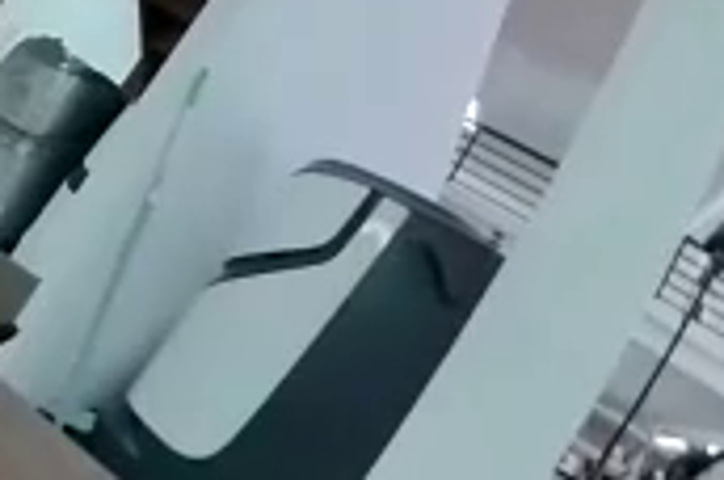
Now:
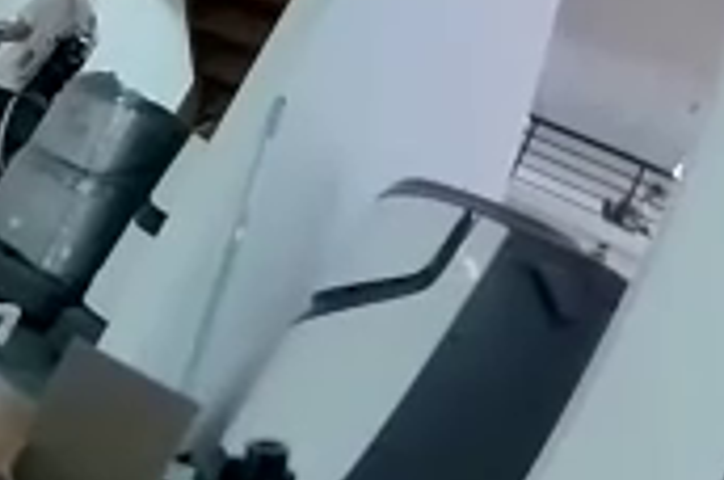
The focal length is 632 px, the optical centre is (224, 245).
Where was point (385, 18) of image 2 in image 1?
[315, 5]
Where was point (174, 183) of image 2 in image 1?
[103, 146]
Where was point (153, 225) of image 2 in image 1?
[76, 183]
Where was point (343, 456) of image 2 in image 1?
[237, 412]
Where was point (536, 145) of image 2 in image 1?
[476, 150]
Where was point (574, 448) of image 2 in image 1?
[433, 402]
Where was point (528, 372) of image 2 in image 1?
[415, 344]
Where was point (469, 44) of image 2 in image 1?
[404, 40]
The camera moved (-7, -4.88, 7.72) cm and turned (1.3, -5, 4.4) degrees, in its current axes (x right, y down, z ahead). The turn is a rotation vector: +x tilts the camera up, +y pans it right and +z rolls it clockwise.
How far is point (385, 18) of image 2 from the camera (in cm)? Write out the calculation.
Match in image 1: (315, 5)
Lens distortion: too large to triangulate
Estimated depth ~ 149.6 cm
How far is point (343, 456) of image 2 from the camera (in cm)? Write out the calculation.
Match in image 1: (237, 412)
Lens distortion: too large to triangulate
Estimated depth ~ 126.8 cm
